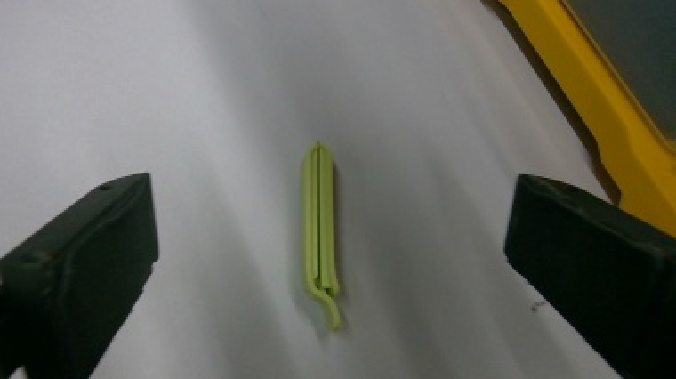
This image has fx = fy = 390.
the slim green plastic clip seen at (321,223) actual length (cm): 6
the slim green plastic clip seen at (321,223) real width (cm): 1
